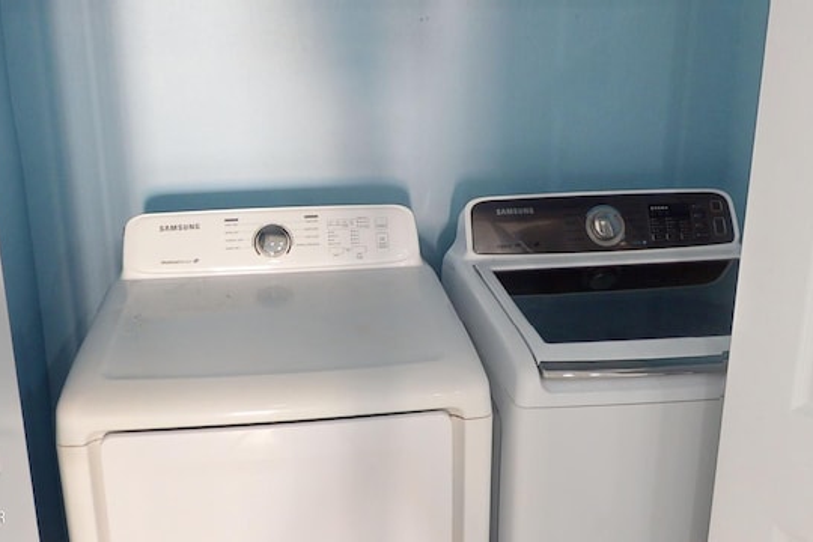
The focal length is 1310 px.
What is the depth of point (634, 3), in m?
3.111
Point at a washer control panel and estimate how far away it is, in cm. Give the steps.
Position in the image: (268, 241)
Edge pixels: (124, 247), (416, 235)
Apparent size = √((416 - 124)² + (247 - 235)²) = 292 px
Actual size ≈ 65.9 cm
Depth = focal length · actual size / apparent size = 1310 · 65.9 / 292 = 295.6 cm
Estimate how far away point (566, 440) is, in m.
2.473
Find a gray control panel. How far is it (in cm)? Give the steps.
Position in the image: (601, 222)
Edge pixels: (471, 228), (730, 219)
Apparent size = √((730 - 471)² + (228 - 219)²) = 259 px
Actual size ≈ 59.2 cm
Depth = focal length · actual size / apparent size = 1310 · 59.2 / 259 = 299.4 cm
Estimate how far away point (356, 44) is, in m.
3.049
